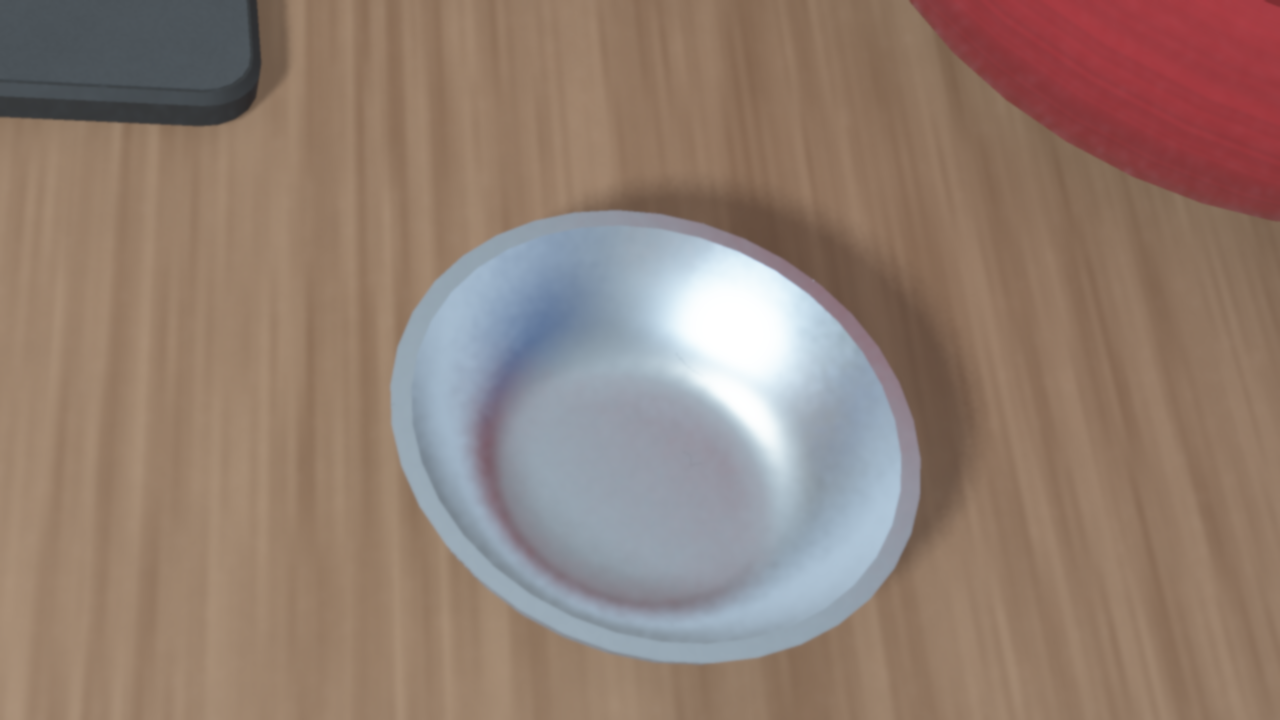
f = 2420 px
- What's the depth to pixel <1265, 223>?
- around 43.7 cm
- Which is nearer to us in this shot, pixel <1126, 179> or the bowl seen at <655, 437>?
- the bowl seen at <655, 437>
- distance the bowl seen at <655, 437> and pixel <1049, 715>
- around 7.3 cm
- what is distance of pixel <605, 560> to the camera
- around 35.6 cm
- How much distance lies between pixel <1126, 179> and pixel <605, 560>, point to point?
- around 13.6 cm
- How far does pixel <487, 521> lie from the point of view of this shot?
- around 35.3 cm
